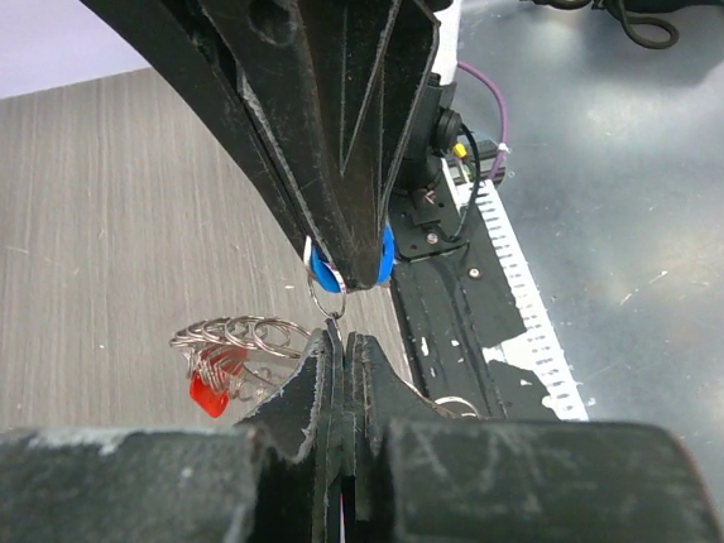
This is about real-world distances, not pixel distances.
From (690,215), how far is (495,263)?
205mm

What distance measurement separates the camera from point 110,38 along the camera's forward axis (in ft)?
2.036

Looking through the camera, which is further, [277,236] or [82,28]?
[82,28]

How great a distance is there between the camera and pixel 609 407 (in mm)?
426

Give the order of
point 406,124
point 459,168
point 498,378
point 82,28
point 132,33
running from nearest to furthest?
point 132,33
point 406,124
point 498,378
point 459,168
point 82,28

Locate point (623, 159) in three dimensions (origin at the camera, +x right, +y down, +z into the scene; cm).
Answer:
(27.8, -11.9, 53.0)

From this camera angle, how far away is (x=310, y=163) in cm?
11.8

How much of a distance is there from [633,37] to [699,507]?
2.291 ft

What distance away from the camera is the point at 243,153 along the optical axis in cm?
12.6

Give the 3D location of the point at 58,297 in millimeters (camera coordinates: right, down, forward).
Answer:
(-316, 27, 509)

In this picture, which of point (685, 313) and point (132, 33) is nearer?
point (132, 33)

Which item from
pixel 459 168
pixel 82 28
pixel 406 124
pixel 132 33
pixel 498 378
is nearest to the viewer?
pixel 132 33

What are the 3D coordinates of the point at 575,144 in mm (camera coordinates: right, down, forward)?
(232, -138, 543)

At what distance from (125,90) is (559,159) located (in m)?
0.531

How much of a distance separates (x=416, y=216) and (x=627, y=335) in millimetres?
226

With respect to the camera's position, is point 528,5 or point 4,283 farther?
point 528,5

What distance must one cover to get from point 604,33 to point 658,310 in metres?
0.358

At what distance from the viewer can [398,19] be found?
135 millimetres

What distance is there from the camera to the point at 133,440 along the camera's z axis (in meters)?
0.033

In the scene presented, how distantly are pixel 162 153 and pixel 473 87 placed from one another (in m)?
0.372

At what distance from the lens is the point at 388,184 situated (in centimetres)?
14.9

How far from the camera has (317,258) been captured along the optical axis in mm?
138

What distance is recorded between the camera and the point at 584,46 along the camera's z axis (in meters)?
0.602
